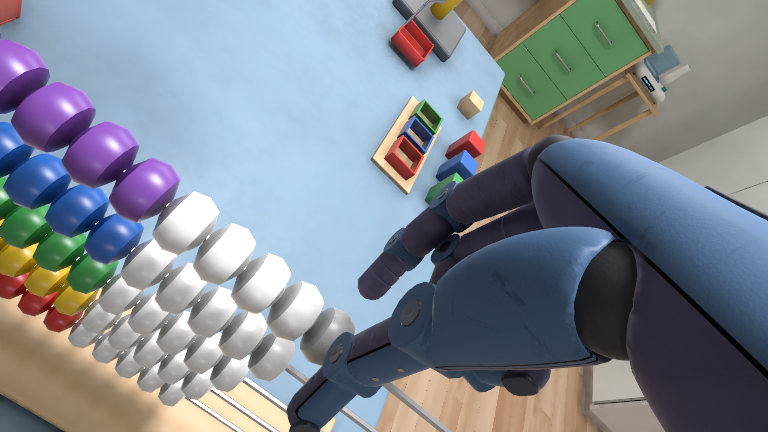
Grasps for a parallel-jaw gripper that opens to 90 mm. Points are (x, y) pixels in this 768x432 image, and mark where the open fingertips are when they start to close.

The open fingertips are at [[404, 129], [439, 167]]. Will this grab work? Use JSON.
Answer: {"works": false, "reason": "finger_hits_object"}

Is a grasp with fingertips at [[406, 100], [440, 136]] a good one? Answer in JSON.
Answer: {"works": false, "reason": "off_balance"}

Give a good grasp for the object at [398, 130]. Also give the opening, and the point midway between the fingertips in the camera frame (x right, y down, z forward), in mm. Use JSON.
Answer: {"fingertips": [[391, 121], [428, 159]], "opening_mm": 90, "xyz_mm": [44, -125, 735]}

